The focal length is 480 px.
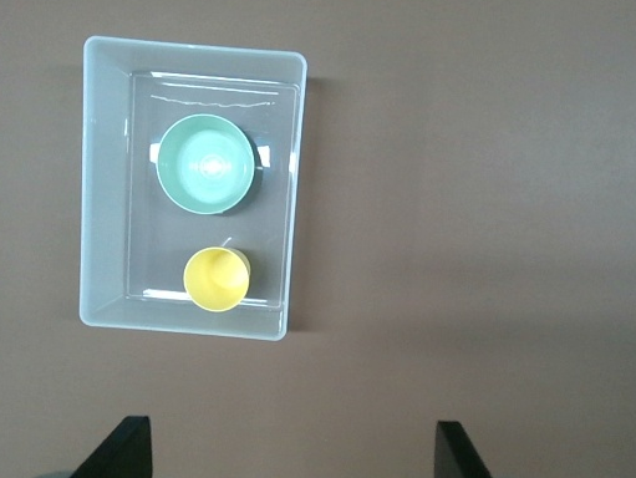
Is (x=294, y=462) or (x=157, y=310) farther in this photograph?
(x=294, y=462)

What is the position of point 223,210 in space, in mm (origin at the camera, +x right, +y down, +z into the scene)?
(-119, -35, 610)

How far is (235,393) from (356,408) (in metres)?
0.17

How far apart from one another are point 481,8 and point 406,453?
1.992 ft

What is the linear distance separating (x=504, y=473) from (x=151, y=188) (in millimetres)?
636

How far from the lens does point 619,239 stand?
644mm

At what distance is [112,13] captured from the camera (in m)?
0.63

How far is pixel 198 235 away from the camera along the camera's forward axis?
2.129 ft

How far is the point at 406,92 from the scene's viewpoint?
2.073ft

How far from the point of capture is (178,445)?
0.67 meters

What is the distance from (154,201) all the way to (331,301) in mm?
271

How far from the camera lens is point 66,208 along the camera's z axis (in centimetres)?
64.7

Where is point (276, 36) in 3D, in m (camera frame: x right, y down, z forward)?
(-0.052, -0.257, 0.628)

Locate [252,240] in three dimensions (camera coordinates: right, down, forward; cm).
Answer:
(-8.8, 0.3, 64.9)

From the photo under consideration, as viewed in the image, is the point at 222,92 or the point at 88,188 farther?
the point at 222,92

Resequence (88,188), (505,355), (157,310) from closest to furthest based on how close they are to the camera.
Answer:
(88,188) → (157,310) → (505,355)

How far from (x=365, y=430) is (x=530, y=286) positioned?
304 mm

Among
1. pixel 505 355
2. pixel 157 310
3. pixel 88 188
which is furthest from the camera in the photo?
pixel 505 355

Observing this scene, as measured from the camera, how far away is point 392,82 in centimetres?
63.1

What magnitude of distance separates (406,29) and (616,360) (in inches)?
21.04

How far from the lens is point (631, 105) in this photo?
2.071 feet

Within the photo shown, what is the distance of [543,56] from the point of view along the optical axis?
627 mm

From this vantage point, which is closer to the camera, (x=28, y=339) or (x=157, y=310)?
(x=157, y=310)
